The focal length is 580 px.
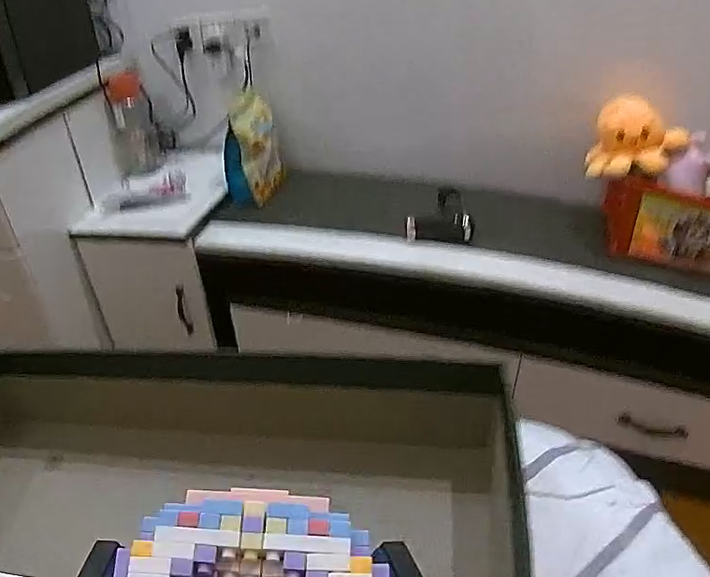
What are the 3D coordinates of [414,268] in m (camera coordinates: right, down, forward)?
(0.103, -0.035, 0.995)

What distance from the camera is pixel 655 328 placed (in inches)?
35.96

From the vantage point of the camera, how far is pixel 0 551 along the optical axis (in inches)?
8.64

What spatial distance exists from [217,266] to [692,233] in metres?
0.925

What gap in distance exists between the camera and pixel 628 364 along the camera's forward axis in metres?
0.963

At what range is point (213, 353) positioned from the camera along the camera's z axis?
0.260 m

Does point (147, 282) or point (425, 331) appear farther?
point (147, 282)

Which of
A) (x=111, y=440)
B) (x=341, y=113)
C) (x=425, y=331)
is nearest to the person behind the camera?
(x=111, y=440)

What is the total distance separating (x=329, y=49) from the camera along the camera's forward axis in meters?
1.191

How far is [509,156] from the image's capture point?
4.002 feet

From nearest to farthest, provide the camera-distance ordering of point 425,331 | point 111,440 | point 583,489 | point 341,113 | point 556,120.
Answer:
1. point 583,489
2. point 111,440
3. point 425,331
4. point 556,120
5. point 341,113

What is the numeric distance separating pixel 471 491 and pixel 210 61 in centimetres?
123.2

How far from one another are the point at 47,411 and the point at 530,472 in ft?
0.843

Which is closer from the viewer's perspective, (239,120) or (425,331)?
(425,331)

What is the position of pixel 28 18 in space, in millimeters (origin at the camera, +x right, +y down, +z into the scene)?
(-642, -621, 998)

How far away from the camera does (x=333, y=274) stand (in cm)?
105.4

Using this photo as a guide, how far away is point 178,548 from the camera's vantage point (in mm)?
89

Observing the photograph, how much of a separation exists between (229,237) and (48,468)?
87.2 centimetres

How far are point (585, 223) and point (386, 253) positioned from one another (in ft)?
1.469

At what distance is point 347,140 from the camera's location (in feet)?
4.262

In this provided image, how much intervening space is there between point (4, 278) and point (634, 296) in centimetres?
122.1

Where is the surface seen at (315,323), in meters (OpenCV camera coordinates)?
(-0.077, 0.068, 1.126)

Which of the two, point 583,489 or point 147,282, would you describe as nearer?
point 583,489
